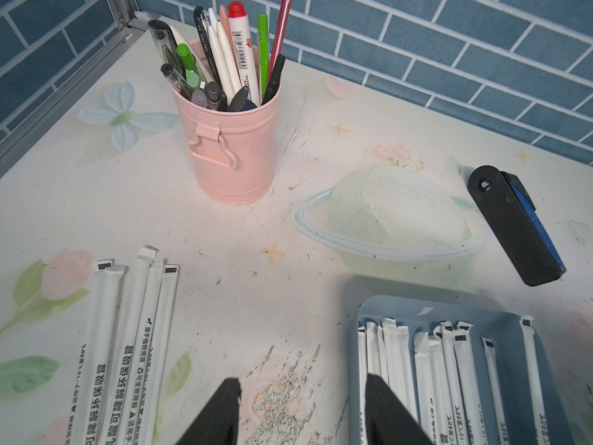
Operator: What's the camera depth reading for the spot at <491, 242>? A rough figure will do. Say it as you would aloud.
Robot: three hundred thirty-one millimetres
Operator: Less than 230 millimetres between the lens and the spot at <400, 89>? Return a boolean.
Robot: false
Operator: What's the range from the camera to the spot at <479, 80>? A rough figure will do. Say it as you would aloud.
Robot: four hundred twenty-eight millimetres
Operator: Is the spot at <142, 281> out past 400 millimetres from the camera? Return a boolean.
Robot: false
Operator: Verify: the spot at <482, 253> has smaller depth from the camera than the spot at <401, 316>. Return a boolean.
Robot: false
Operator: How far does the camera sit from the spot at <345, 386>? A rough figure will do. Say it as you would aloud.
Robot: two hundred twenty-four millimetres
